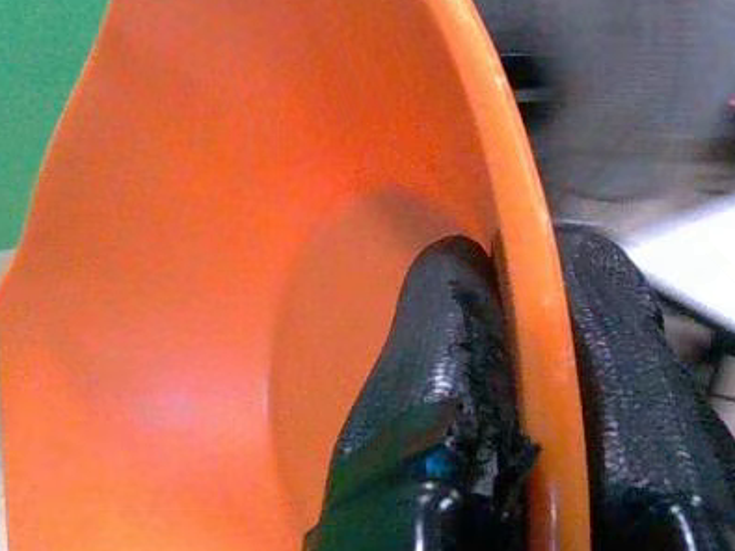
Of the two, the surface at (566, 66) and the surface at (53, 371), the one nearest the camera is the surface at (53, 371).
In this image, the depth of the orange bowl seen at (235, 289) is roughly 17.4 cm.
As far as I can tell, the surface at (179, 527) is 18.1 cm from the camera.
